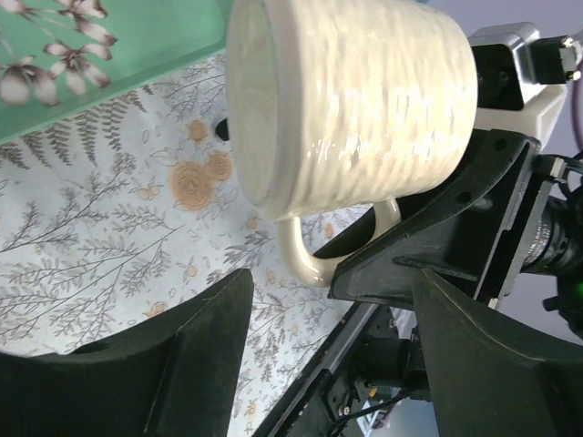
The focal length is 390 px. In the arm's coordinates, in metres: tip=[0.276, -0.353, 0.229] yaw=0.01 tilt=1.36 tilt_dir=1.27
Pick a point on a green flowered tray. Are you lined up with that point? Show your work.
Green flowered tray: pixel (50, 55)
Going straight down, the gripper lands at: (74, 305)
Gap right in the image ≈ -0.053 m
Gap up in the image ≈ 0.167 m
Image right, in the arm's axes = (cos(yaw), sin(yaw)) = (cos(0.01), sin(0.01)) = (1.000, 0.010)
Image up, in the arm's axes = (-sin(yaw), cos(yaw)) = (-0.010, 1.000)
Move = gap right * image right + gap up * image up = -0.053 * (1.000, 0.010) + 0.167 * (-0.010, 1.000) = (-0.055, 0.166) m
New position = tip + move = (0.276, -0.353) + (-0.055, 0.166) = (0.221, -0.187) m
Distance to move = sqrt((-0.055)^2 + 0.166^2) = 0.175 m
Lined up (within 0.02 m)? 0.175 >= 0.02, so no
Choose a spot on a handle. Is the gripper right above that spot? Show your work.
Handle: pixel (313, 269)
Going straight down, the gripper lands at: (74, 305)
Gap right in the image ≈ 0.020 m
Gap up in the image ≈ 0.008 m
Image right, in the arm's axes = (cos(yaw), sin(yaw)) = (cos(0.01), sin(0.01)) = (1.000, 0.010)
Image up, in the arm's axes = (-sin(yaw), cos(yaw)) = (-0.010, 1.000)
Move = gap right * image right + gap up * image up = 0.020 * (1.000, 0.010) + 0.008 * (-0.010, 1.000) = (0.020, 0.008) m
New position = tip + move = (0.276, -0.353) + (0.020, 0.008) = (0.296, -0.345) m
Distance to move = sqrt(0.020^2 + 0.008^2) = 0.022 m
Lined up (within 0.02 m)? 0.022 >= 0.02, so no
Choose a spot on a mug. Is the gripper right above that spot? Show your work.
Mug: pixel (353, 84)
Going straight down, the gripper lands at: (74, 305)
Gap right in the image ≈ -0.030 m, ignoring height (the point only appears right of the landing spot because of the viewpoint)
Gap up in the image ≈ 0.054 m
Image right, in the arm's axes = (cos(yaw), sin(yaw)) = (cos(0.01), sin(0.01)) = (1.000, 0.010)
Image up, in the arm's axes = (-sin(yaw), cos(yaw)) = (-0.010, 1.000)
Move = gap right * image right + gap up * image up = -0.030 * (1.000, 0.010) + 0.054 * (-0.010, 1.000) = (-0.031, 0.054) m
New position = tip + move = (0.276, -0.353) + (-0.031, 0.054) = (0.245, -0.299) m
Distance to move = sqrt((-0.031)^2 + 0.054^2) = 0.062 m
Lined up (within 0.02 m)? 0.062 >= 0.02, so no
